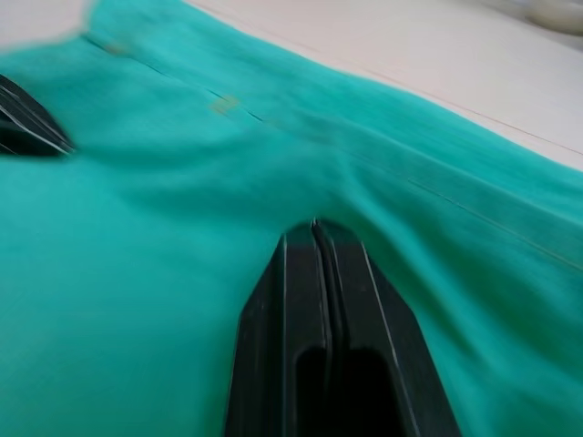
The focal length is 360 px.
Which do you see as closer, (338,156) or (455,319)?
(455,319)

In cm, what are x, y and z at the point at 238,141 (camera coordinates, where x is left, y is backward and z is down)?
(1.8, -12.3, -2.5)

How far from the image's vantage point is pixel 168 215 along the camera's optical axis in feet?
0.353

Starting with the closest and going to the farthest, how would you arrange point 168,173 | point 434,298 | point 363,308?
point 363,308 < point 434,298 < point 168,173

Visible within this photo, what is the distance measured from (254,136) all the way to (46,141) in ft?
0.239

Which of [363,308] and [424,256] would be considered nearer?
[363,308]

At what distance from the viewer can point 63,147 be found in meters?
0.126

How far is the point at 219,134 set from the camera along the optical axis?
0.126 meters

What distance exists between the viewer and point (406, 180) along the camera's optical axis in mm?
105

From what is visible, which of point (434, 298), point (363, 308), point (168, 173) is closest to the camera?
point (363, 308)

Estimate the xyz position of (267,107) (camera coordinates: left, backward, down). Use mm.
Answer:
(9, -137, -41)

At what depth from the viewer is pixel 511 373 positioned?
7.7 cm

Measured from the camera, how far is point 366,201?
101 millimetres

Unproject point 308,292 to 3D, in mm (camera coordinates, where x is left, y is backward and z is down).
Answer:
(-3, -63, 14)

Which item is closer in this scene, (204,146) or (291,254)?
(291,254)

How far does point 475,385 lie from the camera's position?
0.075 meters

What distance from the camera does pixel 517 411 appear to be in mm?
72

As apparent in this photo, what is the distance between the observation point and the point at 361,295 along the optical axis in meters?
0.063

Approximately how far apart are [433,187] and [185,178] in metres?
0.076

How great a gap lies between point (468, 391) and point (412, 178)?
0.057 meters
